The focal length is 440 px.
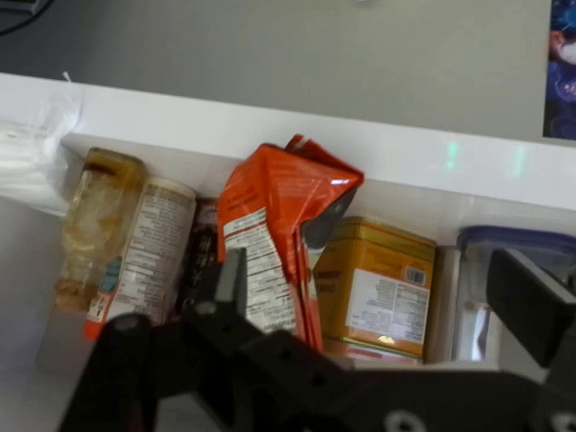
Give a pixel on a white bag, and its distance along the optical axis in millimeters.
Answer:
(9, 162), 320 millimeters

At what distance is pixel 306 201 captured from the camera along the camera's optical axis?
24.5 centimetres

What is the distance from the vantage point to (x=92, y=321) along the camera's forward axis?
1.117ft

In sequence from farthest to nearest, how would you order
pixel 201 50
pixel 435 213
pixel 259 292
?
pixel 201 50, pixel 435 213, pixel 259 292

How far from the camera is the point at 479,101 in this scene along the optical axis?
1.614ft

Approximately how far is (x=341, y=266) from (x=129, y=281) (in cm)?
16.8

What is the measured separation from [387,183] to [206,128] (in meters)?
0.128

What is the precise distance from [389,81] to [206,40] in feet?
0.785

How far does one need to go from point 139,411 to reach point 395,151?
23.0 centimetres

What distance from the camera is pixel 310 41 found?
1.799 ft

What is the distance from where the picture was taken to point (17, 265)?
422 mm

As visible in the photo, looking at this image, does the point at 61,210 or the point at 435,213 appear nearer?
the point at 435,213

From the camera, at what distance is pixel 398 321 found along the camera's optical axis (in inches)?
13.29

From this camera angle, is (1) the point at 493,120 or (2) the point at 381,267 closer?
(2) the point at 381,267

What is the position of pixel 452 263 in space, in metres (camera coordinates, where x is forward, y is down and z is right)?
(0.367, 0.039, 0.136)

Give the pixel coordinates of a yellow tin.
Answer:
[384,287]

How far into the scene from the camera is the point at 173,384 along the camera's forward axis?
114 millimetres

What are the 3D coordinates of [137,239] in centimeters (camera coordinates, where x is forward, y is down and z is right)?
(35.7, 1.9, -12.3)

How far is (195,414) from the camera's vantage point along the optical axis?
418 mm
